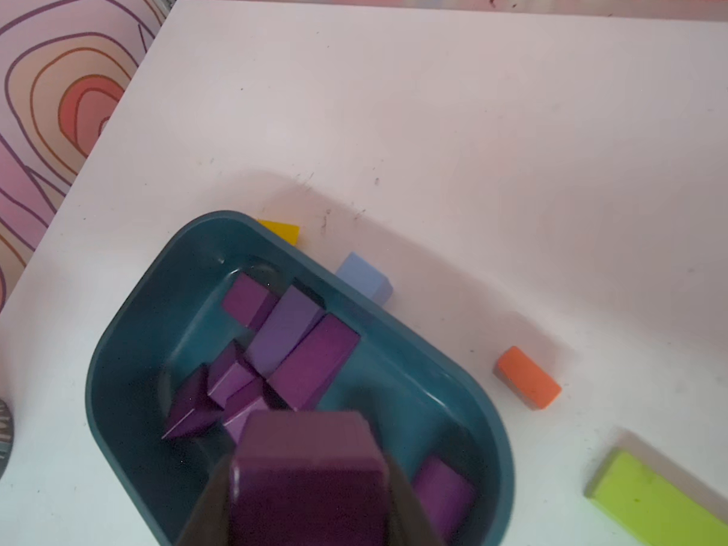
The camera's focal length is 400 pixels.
1. How much length does the purple cube located at (306, 372) have?
approx. 2.5 in
2. How wide is the purple cube located at (306, 372), for grasping purposes?
approx. 1.2 in
3. how far is it the purple cuboid located at (310, 475) to the purple cube located at (306, 372)
approx. 7.9 in
4. checking depth order, the purple cuboid located at (310, 475) or the orange block located at (519, 370) nearer the camera?
the purple cuboid
